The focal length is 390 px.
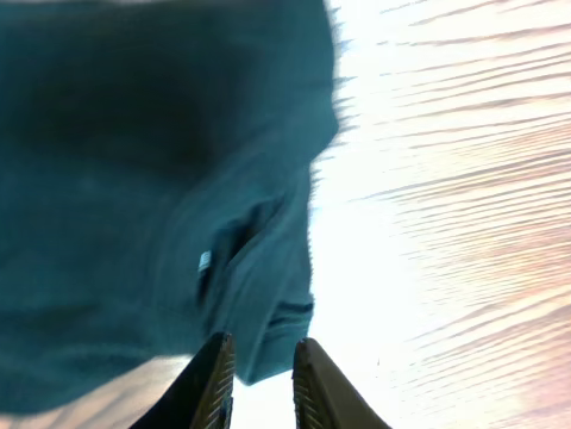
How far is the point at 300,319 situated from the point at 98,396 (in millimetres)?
126

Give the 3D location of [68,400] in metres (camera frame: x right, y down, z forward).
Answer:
(-0.126, 0.108, 0.216)

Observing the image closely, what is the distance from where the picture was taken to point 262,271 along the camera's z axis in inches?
7.86

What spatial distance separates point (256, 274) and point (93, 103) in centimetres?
11.0

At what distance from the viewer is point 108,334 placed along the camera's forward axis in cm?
20.1

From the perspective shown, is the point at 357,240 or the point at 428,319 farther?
the point at 428,319

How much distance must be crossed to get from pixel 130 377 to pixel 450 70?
0.233 m

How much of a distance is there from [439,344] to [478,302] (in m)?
0.037

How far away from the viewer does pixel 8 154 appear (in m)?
0.159

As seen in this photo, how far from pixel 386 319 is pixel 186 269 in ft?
0.404

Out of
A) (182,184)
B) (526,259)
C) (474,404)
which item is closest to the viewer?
(182,184)

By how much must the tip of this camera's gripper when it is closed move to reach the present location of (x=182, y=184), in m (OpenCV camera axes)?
(-0.042, -0.048, 0.081)

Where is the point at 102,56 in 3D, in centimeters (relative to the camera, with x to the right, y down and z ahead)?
(-7.4, -6.4, 15.2)

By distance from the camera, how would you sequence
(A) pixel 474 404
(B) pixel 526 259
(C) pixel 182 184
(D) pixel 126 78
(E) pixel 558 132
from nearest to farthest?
1. (D) pixel 126 78
2. (C) pixel 182 184
3. (E) pixel 558 132
4. (B) pixel 526 259
5. (A) pixel 474 404

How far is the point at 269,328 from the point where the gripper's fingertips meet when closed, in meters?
0.124

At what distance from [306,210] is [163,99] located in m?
0.085

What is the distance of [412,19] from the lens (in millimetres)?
170

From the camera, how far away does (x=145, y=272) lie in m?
0.190

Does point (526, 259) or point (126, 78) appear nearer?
point (126, 78)

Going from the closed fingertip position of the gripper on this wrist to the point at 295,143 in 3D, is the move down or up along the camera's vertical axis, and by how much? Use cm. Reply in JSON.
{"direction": "up", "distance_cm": 6.7}

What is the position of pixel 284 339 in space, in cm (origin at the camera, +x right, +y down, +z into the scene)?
(-0.1, 7.2, 22.3)

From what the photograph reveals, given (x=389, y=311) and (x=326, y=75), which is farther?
(x=389, y=311)

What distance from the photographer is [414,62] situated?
0.581 ft

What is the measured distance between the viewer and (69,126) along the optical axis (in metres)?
0.160

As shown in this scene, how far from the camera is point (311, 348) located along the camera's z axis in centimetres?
8.3

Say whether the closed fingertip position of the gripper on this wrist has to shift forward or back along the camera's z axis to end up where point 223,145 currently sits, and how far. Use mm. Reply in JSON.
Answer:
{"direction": "forward", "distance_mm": 77}

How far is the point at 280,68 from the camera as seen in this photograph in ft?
0.545
